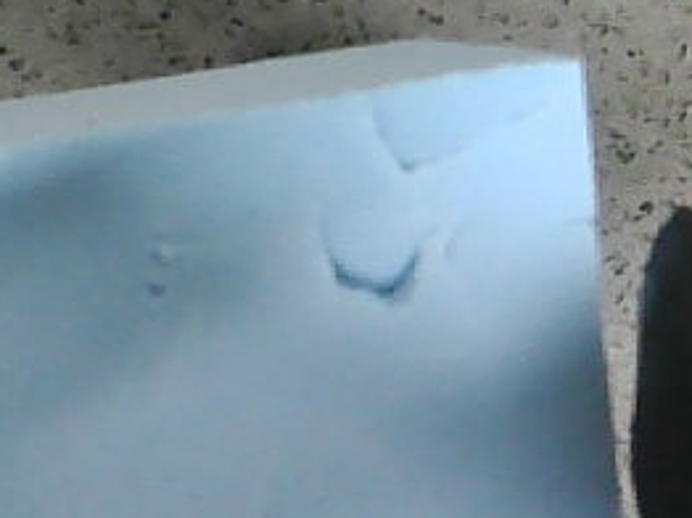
### How much distance separates the camera from point (196, 183), in mm? Tell me briefly.
About 104 millimeters.

### Work out how far point (661, 329) is from the camera's viewpoint. In mm, please. Tell me briefly.
116 millimeters.

### From point (196, 183), how far is point (489, 326), in mm? Tell me briefly.
That's roughly 28 millimeters.

